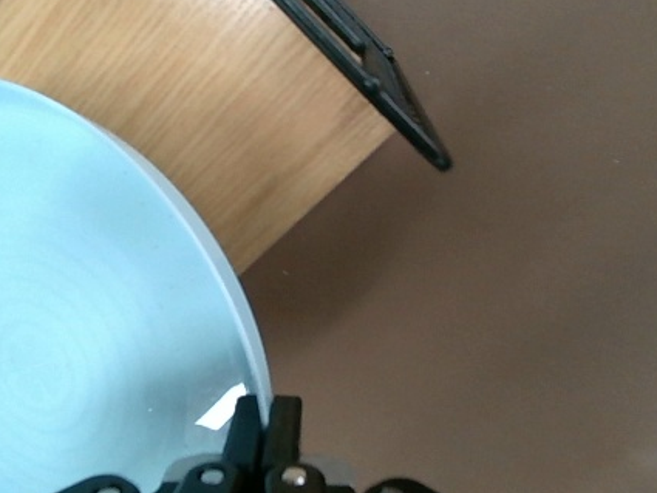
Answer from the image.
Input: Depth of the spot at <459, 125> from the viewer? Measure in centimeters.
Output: 39.1
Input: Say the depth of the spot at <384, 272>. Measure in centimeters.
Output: 43.6
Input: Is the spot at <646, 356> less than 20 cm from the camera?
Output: no
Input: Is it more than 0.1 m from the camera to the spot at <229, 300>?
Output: yes
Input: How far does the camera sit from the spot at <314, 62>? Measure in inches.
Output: 8.5
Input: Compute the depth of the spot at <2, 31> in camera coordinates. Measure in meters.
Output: 0.221
